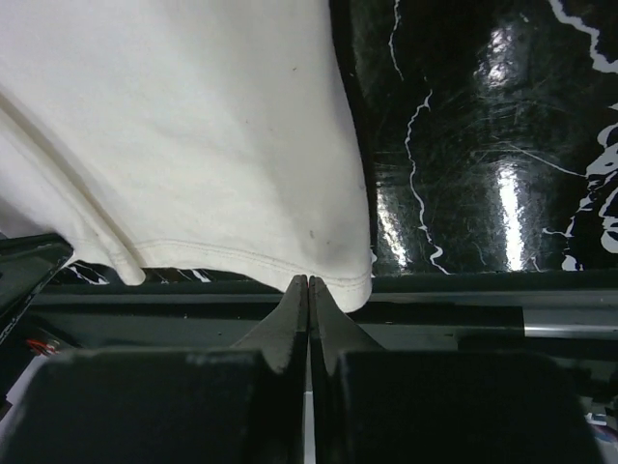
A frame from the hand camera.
- which of the surface at x=41, y=52 and the surface at x=588, y=22 does the camera see from farther away
Tell me briefly.
- The surface at x=41, y=52 is farther.
- How much distance separates the camera from the surface at x=112, y=102 (millimeters)? Tell me briefly.
- It's about 140 mm away.
- Which has the lower depth value, the surface at x=2, y=229 or the surface at x=290, y=203? Tell me briefly.
- The closer one is the surface at x=290, y=203.
